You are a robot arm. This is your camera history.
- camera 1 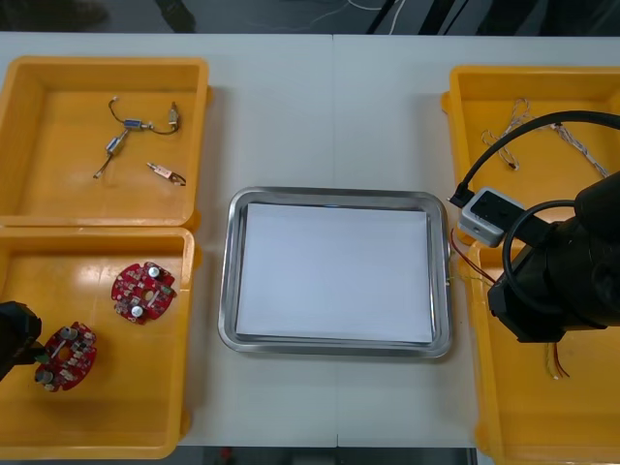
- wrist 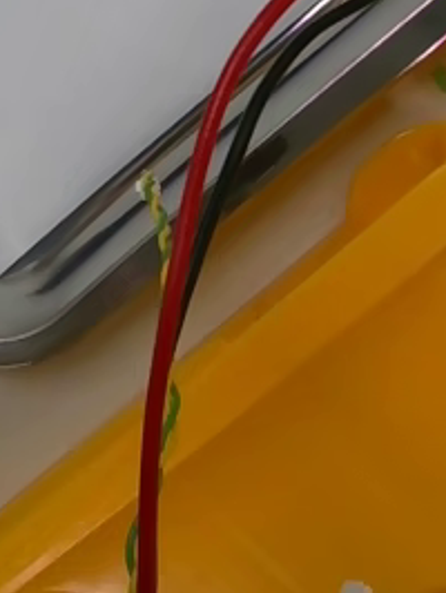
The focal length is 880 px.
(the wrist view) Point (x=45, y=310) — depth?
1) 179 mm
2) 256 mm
2
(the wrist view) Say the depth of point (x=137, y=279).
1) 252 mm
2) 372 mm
1
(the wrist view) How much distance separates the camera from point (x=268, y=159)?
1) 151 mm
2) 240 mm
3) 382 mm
2
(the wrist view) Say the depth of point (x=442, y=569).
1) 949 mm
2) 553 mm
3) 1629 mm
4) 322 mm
4
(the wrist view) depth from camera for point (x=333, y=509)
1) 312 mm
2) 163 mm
1
